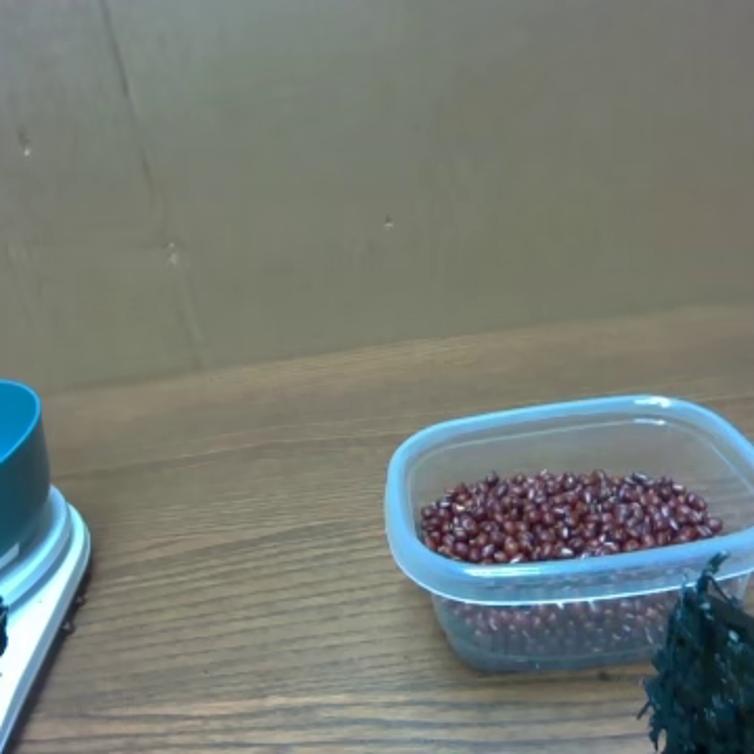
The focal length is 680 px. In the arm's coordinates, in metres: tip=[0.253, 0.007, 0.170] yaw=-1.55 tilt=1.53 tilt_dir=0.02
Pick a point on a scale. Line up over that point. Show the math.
Scale: at (34, 577)
Where the gripper would land: below the picture
Error right in the picture ≈ -0.185 m
Error up in the picture ≈ 0.197 m
Picture right, in the arm's axes = (cos(yaw), sin(yaw)) = (cos(-1.55), sin(-1.55)) = (0.021, -1.000)
Picture up, in the arm's axes = (-sin(yaw), cos(yaw)) = (1.000, 0.021)
Move = error right × picture right + error up × picture up = -0.185 × (0.021, -1.000) + 0.197 × (1.000, 0.021) = (0.193, 0.189) m
New position = tip + move = (0.253, 0.007) + (0.193, 0.189) = (0.446, 0.196) m
Length of the move = √(0.193² + 0.189²) = 0.270 m
Already lined up (within 0.02 m)? 0.270 ≥ 0.02, so no
